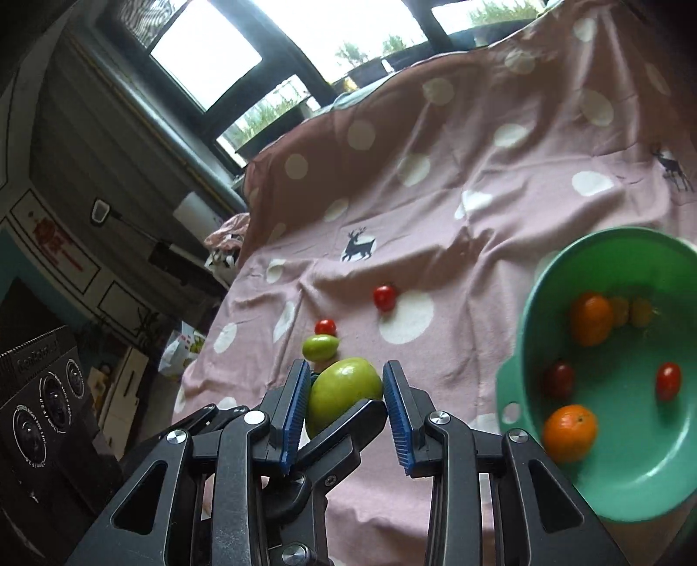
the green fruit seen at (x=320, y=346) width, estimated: 0.04m
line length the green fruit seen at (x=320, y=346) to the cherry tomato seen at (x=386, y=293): 0.10m
